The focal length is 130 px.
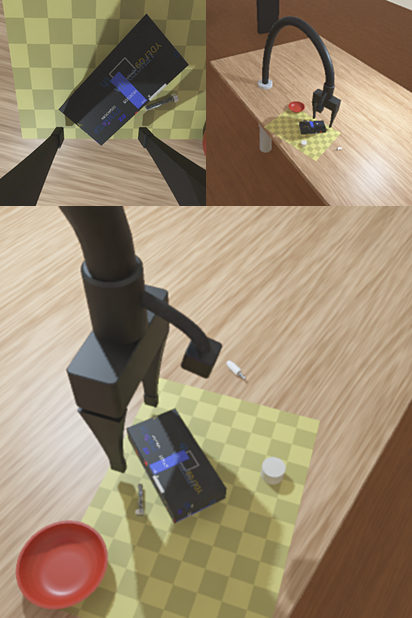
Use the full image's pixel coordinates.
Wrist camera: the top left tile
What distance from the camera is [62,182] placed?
0.193m

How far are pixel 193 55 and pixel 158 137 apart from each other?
0.112 m

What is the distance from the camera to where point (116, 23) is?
144mm

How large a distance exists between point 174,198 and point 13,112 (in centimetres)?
28.1

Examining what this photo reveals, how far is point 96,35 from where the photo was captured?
0.477ft

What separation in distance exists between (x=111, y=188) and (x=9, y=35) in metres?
0.253

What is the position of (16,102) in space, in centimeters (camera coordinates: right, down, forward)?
(-11.3, -0.1, 15.7)

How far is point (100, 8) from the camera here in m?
0.139

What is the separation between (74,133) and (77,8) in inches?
5.96

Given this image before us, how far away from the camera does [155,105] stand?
0.535 feet

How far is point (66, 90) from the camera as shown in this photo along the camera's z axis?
0.158 meters

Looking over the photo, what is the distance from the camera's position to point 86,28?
0.143 m

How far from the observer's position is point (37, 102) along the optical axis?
15.9 centimetres

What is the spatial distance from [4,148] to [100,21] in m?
0.210

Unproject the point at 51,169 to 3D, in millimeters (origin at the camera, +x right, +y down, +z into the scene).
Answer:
(-78, 101, 186)

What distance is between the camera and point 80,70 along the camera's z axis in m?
0.153

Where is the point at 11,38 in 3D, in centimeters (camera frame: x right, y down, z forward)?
(-10.6, -7.4, 13.8)
